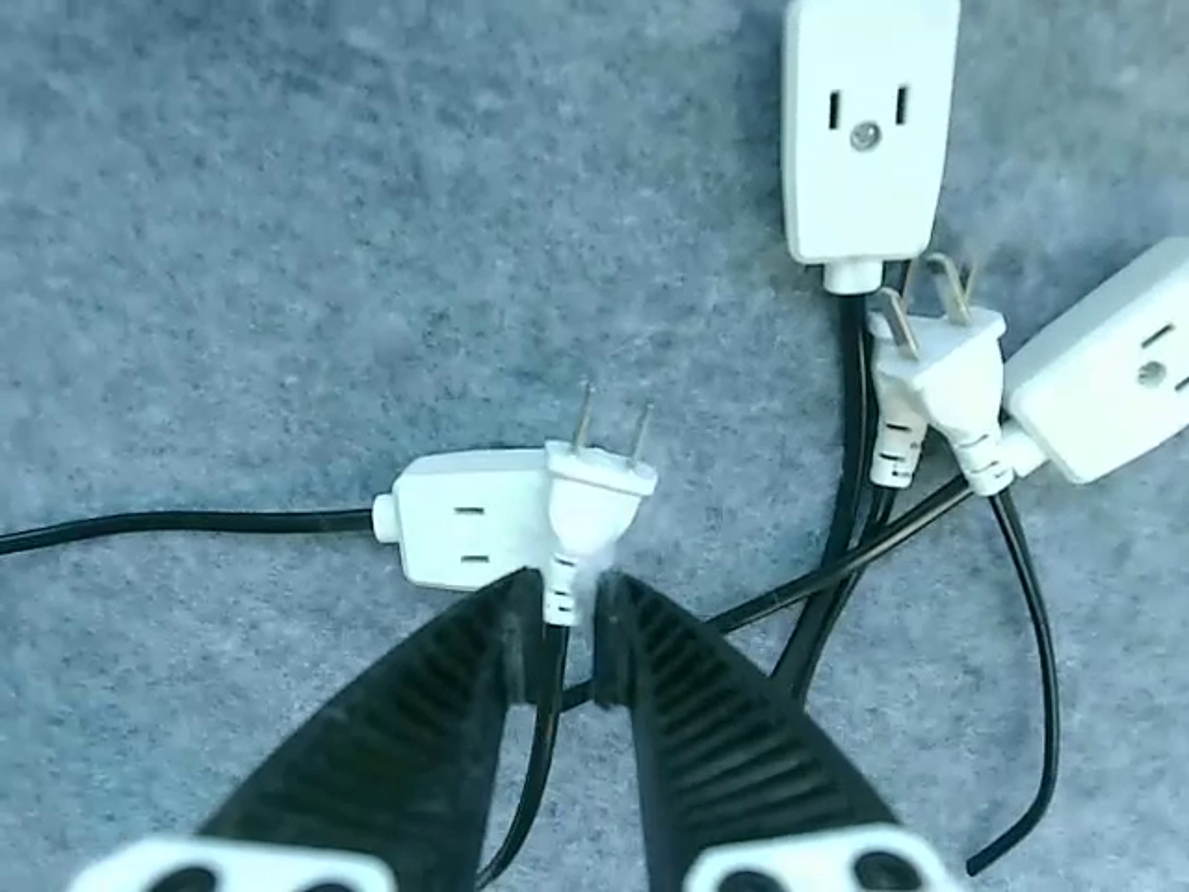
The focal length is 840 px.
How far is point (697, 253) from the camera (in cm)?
18.6
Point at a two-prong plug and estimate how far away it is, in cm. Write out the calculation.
Position in the image: (601, 487)
Edge pixels: (548, 505), (638, 505)
Size in pixels = 638 - 548 = 90 px
Physical size ≈ 1.8 cm
Depth = focal length × physical size / size in pixels = 840 × 1.8 / 90 = 16.8 cm
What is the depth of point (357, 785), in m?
0.09
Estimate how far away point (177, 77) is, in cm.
18.2
